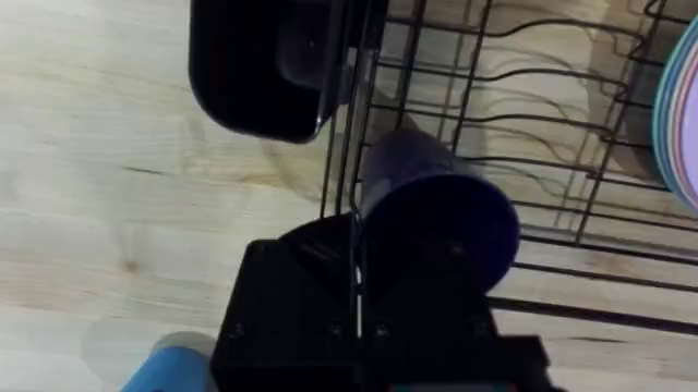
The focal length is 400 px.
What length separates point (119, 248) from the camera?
32.2cm

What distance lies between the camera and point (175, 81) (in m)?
0.281

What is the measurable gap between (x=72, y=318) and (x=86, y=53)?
22.3 cm

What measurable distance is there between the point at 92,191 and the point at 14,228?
0.244 feet

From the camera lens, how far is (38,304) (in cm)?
33.7

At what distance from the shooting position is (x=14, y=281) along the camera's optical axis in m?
0.330

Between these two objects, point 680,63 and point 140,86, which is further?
point 140,86

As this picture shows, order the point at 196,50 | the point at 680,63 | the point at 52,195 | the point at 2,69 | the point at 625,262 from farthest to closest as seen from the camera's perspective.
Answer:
the point at 625,262
the point at 52,195
the point at 2,69
the point at 680,63
the point at 196,50

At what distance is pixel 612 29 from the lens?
0.270 metres

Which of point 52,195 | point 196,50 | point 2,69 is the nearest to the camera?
point 196,50

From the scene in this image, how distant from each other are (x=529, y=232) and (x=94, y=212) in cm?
34.5

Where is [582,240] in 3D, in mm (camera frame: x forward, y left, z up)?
(323, -186, -40)

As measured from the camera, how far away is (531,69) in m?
0.279

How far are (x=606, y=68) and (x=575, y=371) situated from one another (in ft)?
0.882

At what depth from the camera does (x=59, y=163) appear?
11.77 inches

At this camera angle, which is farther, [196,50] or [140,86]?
[140,86]

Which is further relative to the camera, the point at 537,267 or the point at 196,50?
the point at 537,267

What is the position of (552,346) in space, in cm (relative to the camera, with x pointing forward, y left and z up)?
(35.6, -17.8, -14.0)

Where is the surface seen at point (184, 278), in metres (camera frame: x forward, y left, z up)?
(0.331, 0.140, -0.073)

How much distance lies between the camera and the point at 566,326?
0.349 m

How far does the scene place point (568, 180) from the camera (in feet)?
1.002

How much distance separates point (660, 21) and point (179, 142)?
346 millimetres

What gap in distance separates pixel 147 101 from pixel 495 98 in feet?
0.817
